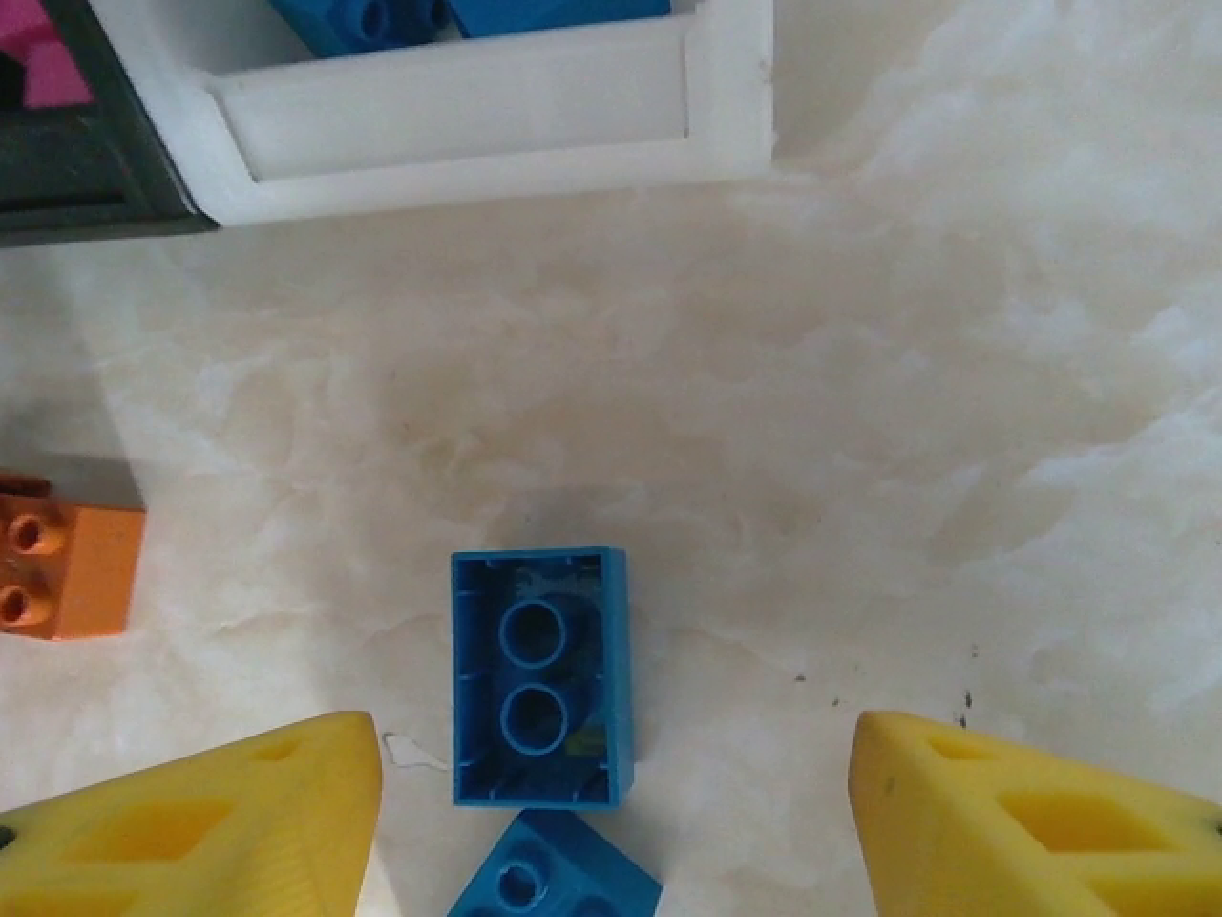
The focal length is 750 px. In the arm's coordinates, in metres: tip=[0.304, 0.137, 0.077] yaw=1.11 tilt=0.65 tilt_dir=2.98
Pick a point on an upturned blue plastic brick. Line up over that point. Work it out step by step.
Upturned blue plastic brick: at (539, 673)
Going straight down, the gripper lands at: (685, 686)
Offset right in the picture ≈ -0.025 m
Offset up in the picture ≈ 0.004 m
Picture right, in the arm's axes = (cos(yaw), sin(yaw)) = (cos(1.11), sin(1.11)) = (0.445, 0.896)
Picture up, in the arm's axes = (-sin(yaw), cos(yaw)) = (-0.896, 0.445)
Move = offset right * picture right + offset up * picture up = -0.025 * (0.445, 0.896) + 0.004 * (-0.896, 0.445) = (-0.015, -0.021) m
Target = tip + move = (0.304, 0.137) + (-0.015, -0.021) = (0.289, 0.116) m
Length of the move = sqrt((-0.015)^2 + (-0.021)^2) = 0.026 m
Lined up to begin with (within 0.02 m)? 0.026 >= 0.02, so no
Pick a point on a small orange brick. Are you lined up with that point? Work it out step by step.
Small orange brick: at (67, 554)
Going straight down, the gripper lands at: (685, 686)
Offset right in the picture ≈ -0.137 m
Offset up in the picture ≈ 0.029 m
Picture right, in the arm's axes = (cos(yaw), sin(yaw)) = (cos(1.11), sin(1.11)) = (0.445, 0.896)
Picture up, in the arm's axes = (-sin(yaw), cos(yaw)) = (-0.896, 0.445)
Move = offset right * picture right + offset up * picture up = -0.137 * (0.445, 0.896) + 0.029 * (-0.896, 0.445) = (-0.087, -0.110) m
Target = tip + move = (0.304, 0.137) + (-0.087, -0.110) = (0.217, 0.027) m
Length of the move = sqrt((-0.087)^2 + (-0.110)^2) = 0.140 m
Lined up (within 0.02 m)? 0.140 >= 0.02, so no
